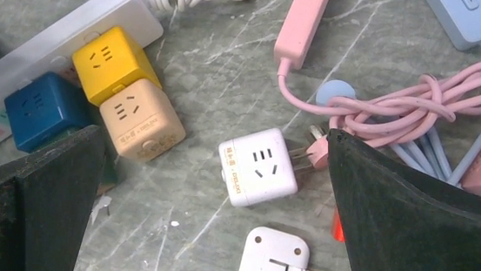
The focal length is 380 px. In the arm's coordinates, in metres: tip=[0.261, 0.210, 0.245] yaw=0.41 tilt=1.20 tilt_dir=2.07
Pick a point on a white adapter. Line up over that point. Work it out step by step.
White adapter: pixel (258, 177)
Where the gripper would land: (269, 176)
Offset right in the image ≈ -0.009 m
Offset up in the image ≈ 0.000 m
Image right, in the arm's axes = (cos(yaw), sin(yaw)) = (cos(0.41), sin(0.41)) = (0.917, 0.399)
Image up, in the arm's axes = (-sin(yaw), cos(yaw)) = (-0.399, 0.917)
Move = offset right × image right + offset up × image up = -0.009 × (0.917, 0.399) + 0.000 × (-0.399, 0.917) = (-0.008, -0.004) m
Target = tip + move = (0.261, 0.210) + (-0.008, -0.004) = (0.253, 0.206) m
Length of the move = √((-0.008)² + (-0.004)²) = 0.009 m
Lined up before moving (within 0.02 m)? 0.009 < 0.02, so yes
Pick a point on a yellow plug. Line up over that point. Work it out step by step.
Yellow plug: pixel (110, 61)
Where the gripper would land: (269, 176)
Offset right in the image ≈ -0.149 m
Offset up in the image ≈ 0.111 m
Image right, in the arm's axes = (cos(yaw), sin(yaw)) = (cos(0.41), sin(0.41)) = (0.917, 0.399)
Image up, in the arm's axes = (-sin(yaw), cos(yaw)) = (-0.399, 0.917)
Move = offset right × image right + offset up × image up = -0.149 × (0.917, 0.399) + 0.111 × (-0.399, 0.917) = (-0.181, 0.042) m
Target = tip + move = (0.261, 0.210) + (-0.181, 0.042) = (0.080, 0.252) m
Length of the move = √((-0.181)² + 0.042²) = 0.186 m
Lined up before moving (within 0.02 m)? 0.186 ≥ 0.02, so no
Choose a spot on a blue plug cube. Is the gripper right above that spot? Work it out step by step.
Blue plug cube: pixel (49, 106)
Where the gripper would land: (269, 176)
Offset right in the image ≈ -0.209 m
Offset up in the image ≈ 0.068 m
Image right, in the arm's axes = (cos(yaw), sin(yaw)) = (cos(0.41), sin(0.41)) = (0.917, 0.399)
Image up, in the arm's axes = (-sin(yaw), cos(yaw)) = (-0.399, 0.917)
Move = offset right × image right + offset up × image up = -0.209 × (0.917, 0.399) + 0.068 × (-0.399, 0.917) = (-0.219, -0.021) m
Target = tip + move = (0.261, 0.210) + (-0.219, -0.021) = (0.042, 0.189) m
Length of the move = √((-0.219)² + (-0.021)²) = 0.220 m
Lined up (within 0.02 m)? 0.220 ≥ 0.02, so no
